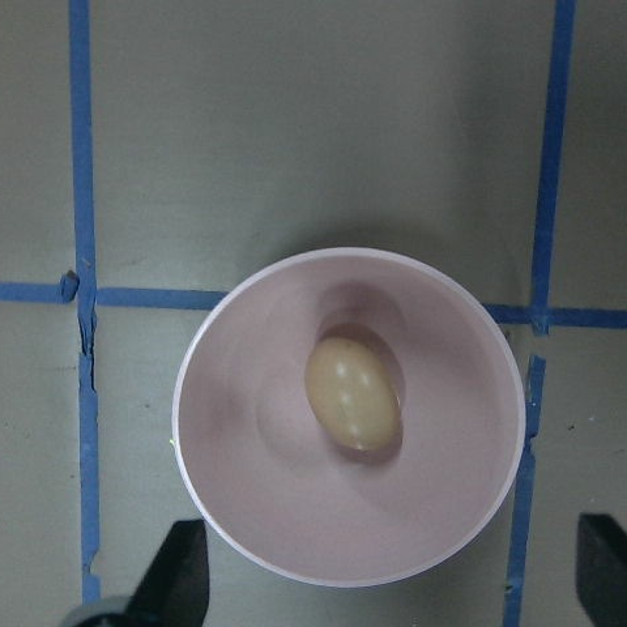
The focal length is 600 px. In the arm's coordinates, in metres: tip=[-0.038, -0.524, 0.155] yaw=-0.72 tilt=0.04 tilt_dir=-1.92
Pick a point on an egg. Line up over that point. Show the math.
Egg: pixel (350, 391)
Spot straight below the gripper: (363, 402)
Error right in the image ≈ -0.006 m
Error up in the image ≈ 0.005 m
Image right, in the arm's axes = (cos(yaw), sin(yaw)) = (cos(-0.72), sin(-0.72)) = (0.752, -0.659)
Image up, in the arm's axes = (-sin(yaw), cos(yaw)) = (0.659, 0.752)
Move = error right · image right + error up · image up = -0.006 · (0.752, -0.659) + 0.005 · (0.659, 0.752) = (-0.001, 0.008) m
Target = tip + move = (-0.038, -0.524) + (-0.001, 0.008) = (-0.039, -0.516) m
Distance to move = √((-0.001)² + 0.008²) = 0.008 m
Already lined up (within 0.02 m)? 0.008 < 0.02, so yes
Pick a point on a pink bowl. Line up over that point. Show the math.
Pink bowl: pixel (324, 515)
Spot straight below the gripper: (363, 402)
Error right in the image ≈ -0.020 m
Error up in the image ≈ -0.061 m
Image right, in the arm's axes = (cos(yaw), sin(yaw)) = (cos(-0.72), sin(-0.72)) = (0.752, -0.659)
Image up, in the arm's axes = (-sin(yaw), cos(yaw)) = (0.659, 0.752)
Move = error right · image right + error up · image up = -0.020 · (0.752, -0.659) + (-0.061) · (0.659, 0.752) = (-0.055, -0.033) m
Target = tip + move = (-0.038, -0.524) + (-0.055, -0.033) = (-0.093, -0.557) m
Distance to move = √((-0.055)² + (-0.033)²) = 0.064 m
Already lined up (within 0.02 m)? 0.064 ≥ 0.02, so no
